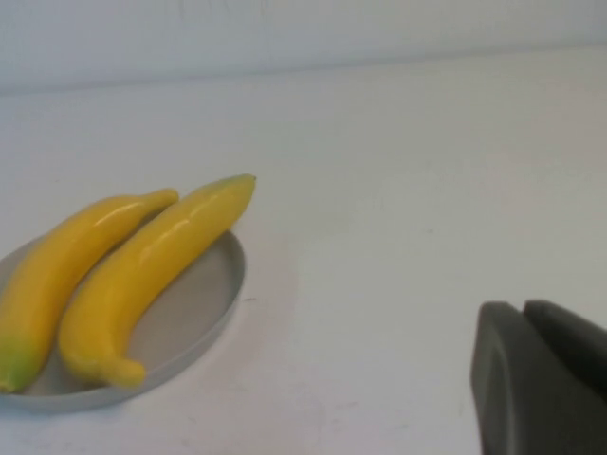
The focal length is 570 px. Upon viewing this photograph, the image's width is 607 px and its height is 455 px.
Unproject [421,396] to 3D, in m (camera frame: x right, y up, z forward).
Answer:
(0.067, -0.087, 0.322)

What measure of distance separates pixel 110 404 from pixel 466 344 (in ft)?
0.694

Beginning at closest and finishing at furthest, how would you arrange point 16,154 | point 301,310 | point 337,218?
point 301,310
point 337,218
point 16,154

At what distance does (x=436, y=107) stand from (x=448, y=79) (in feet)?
0.301

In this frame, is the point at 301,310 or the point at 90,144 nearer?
the point at 301,310

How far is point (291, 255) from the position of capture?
43.6 cm

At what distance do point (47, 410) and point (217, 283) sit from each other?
5.26 inches

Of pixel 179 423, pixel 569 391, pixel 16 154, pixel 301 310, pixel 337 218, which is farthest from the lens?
pixel 16 154

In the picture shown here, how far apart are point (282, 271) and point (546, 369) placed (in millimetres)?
337

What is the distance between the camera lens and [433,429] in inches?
11.94

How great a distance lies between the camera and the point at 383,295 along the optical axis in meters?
0.392

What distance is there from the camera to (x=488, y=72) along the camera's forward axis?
0.729 m

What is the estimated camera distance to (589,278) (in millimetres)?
396

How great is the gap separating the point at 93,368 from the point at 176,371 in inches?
1.89

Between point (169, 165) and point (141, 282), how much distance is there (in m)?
0.229

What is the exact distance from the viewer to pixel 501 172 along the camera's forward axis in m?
0.518

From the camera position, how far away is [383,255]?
1.408 feet

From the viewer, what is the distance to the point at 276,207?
49.4cm

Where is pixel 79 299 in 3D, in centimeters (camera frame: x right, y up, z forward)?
(-13.3, -3.5, 34.5)

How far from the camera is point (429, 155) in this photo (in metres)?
0.554

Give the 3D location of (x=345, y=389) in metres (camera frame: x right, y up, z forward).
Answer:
(0.025, -0.085, 0.328)

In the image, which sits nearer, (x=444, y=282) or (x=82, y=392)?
(x=82, y=392)
